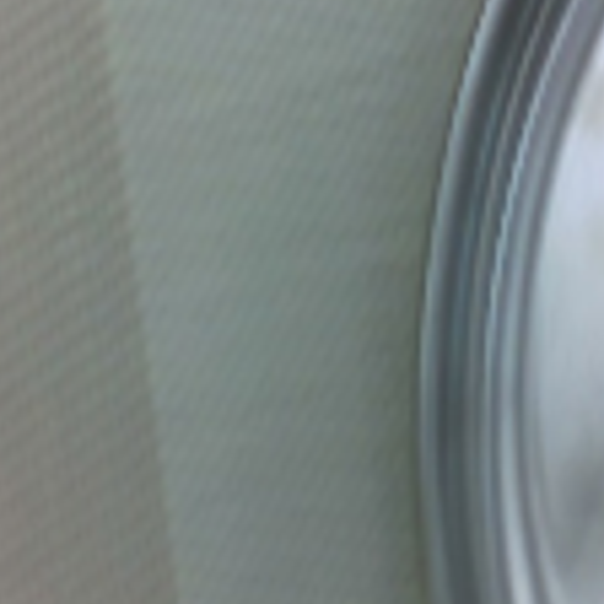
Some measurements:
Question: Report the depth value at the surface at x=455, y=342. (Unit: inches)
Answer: It's 7.5 in away.

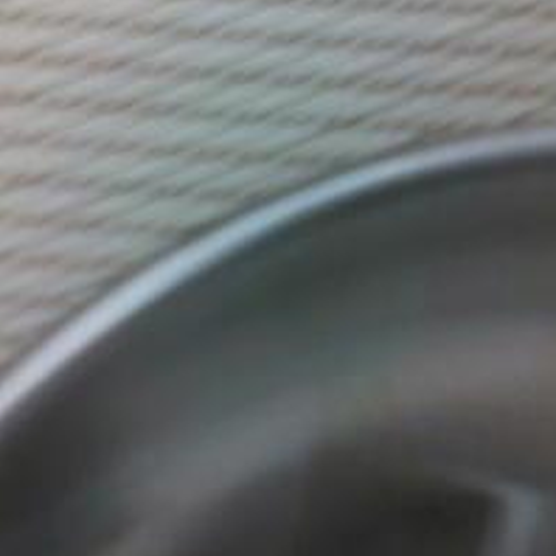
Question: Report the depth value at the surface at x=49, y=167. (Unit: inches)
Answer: It's 2.6 in away.

